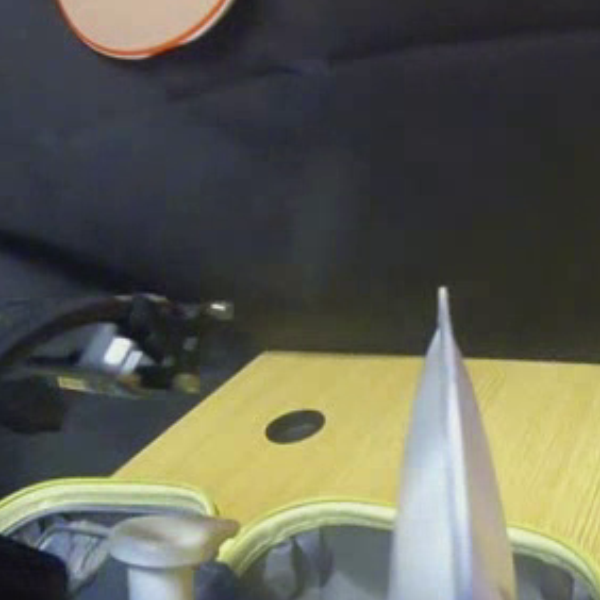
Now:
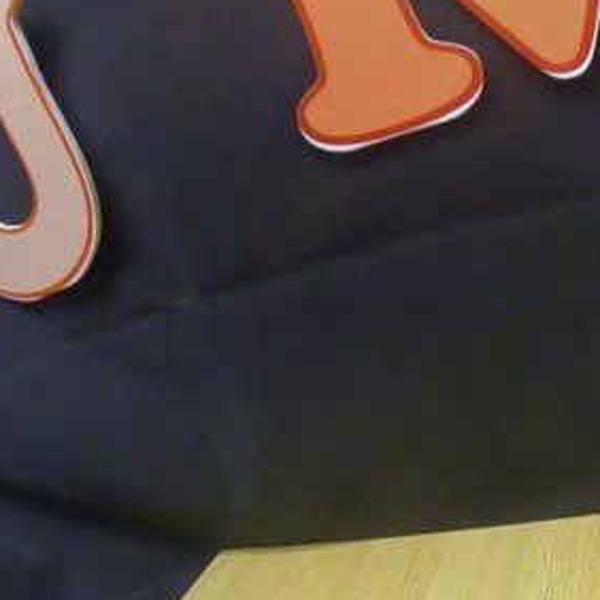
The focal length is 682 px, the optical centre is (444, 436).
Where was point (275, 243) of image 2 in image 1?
[427, 22]
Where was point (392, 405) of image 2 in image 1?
[502, 209]
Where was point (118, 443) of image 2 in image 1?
[191, 219]
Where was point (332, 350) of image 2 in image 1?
[456, 140]
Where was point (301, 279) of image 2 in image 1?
[444, 62]
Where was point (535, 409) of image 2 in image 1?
out of view
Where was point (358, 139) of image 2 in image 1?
out of view
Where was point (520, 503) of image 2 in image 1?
out of view
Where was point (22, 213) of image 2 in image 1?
out of view
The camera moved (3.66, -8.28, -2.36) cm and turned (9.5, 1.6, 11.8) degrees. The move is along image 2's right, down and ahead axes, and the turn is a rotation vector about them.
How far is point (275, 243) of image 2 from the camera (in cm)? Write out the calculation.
Match in image 1: (427, 22)
Lens distortion: too large to triangulate
Depth ≈ 43.7 cm
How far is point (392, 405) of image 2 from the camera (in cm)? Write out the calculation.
Match in image 1: (502, 209)
Lens distortion: too large to triangulate
Depth ≈ 51.5 cm
